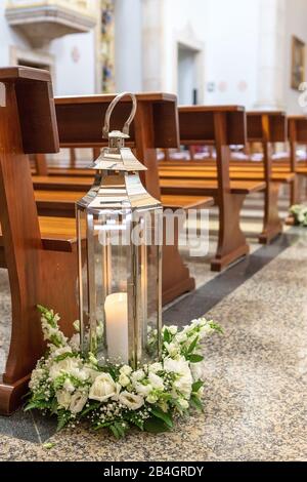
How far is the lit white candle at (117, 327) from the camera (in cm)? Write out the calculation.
Edges: (115, 292), (117, 361)
Physical size ≈ 18.7 cm
Apparent size = √((117 − 115)² + (361 − 292)²) = 69 px
Focal length ≈ 610 px
Distance = focal length × physical size ÷ apparent size = 610 × 18.7 ÷ 69 = 165.3 cm
